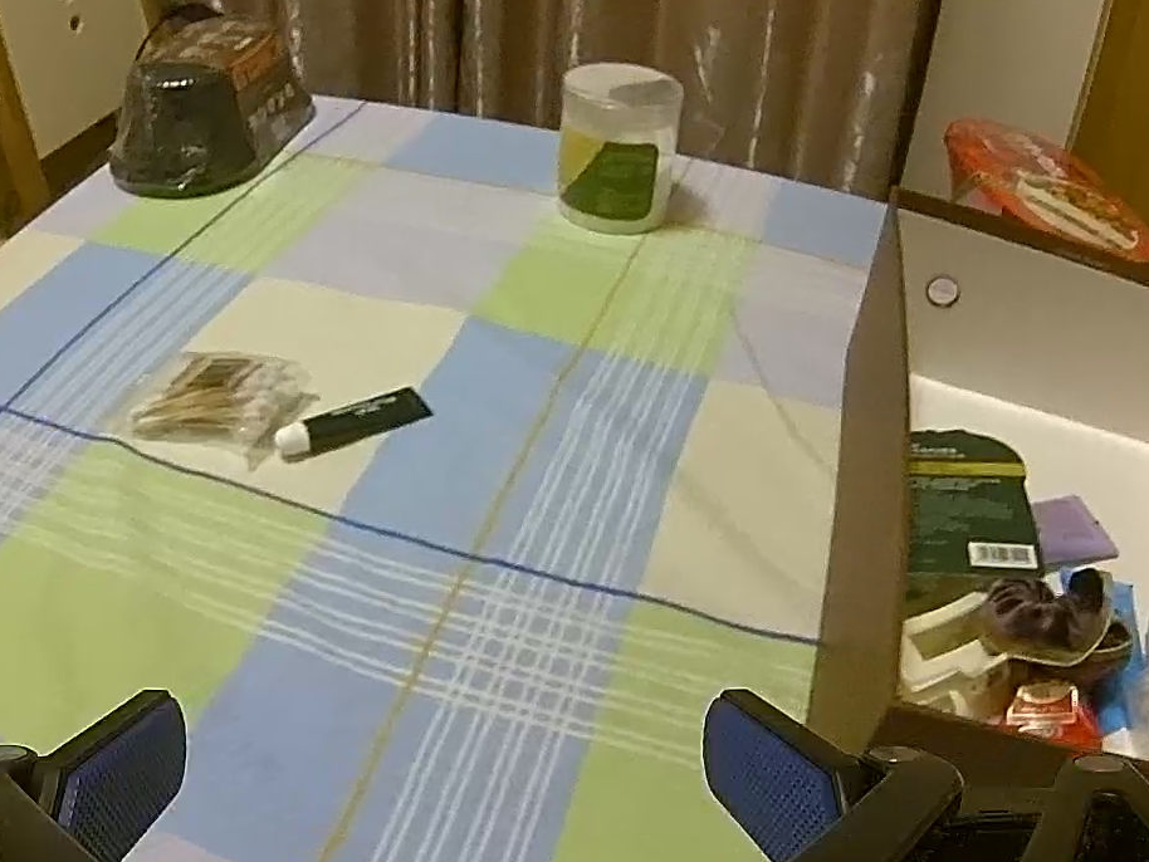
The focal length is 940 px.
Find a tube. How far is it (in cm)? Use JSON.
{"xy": [355, 421], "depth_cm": 48.0}
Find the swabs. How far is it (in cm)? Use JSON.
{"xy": [220, 396], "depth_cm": 47.4}
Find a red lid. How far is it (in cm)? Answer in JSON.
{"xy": [1050, 199], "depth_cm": 51.0}
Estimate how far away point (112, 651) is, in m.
0.38
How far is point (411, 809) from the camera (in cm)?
33.1
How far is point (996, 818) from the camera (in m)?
0.08
